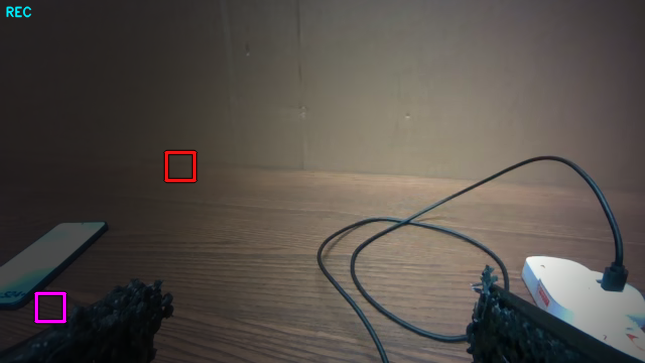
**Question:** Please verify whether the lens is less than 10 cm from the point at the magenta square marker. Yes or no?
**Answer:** No.

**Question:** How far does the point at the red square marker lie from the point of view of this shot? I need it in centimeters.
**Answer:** Around 69.9 cm.

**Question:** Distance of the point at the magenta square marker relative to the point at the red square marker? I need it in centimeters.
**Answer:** Around 39.1 cm.

